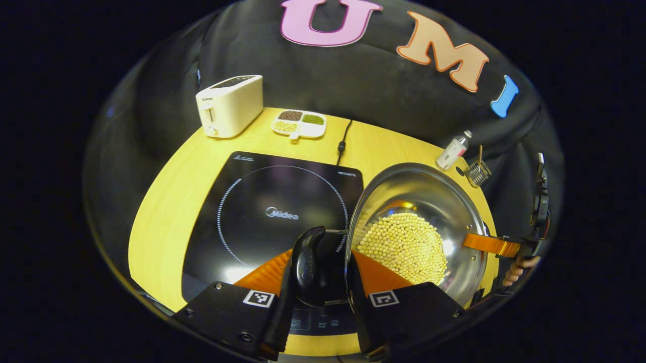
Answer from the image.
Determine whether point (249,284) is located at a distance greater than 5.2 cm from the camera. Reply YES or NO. YES
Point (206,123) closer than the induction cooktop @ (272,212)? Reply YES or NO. NO
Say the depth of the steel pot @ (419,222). ~21.5 cm
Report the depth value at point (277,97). ~47.8 cm
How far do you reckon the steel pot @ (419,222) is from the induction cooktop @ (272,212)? ~22.4 cm
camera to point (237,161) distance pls ~26.8 cm
